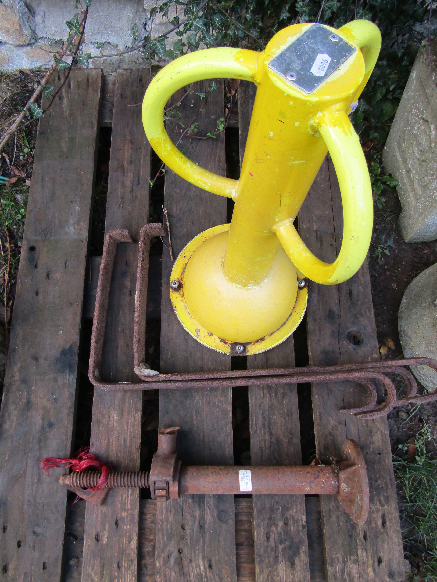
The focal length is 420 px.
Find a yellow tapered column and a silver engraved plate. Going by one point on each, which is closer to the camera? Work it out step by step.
Yellow tapered column: at (271, 181), depth ≈ 56.7 cm
Silver engraved plate: at (311, 57), depth ≈ 44.6 cm
Depths: 44.6 < 56.7
Closer to the camera: silver engraved plate
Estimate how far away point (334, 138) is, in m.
0.440
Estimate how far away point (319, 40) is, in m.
0.456
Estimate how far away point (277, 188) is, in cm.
57.5
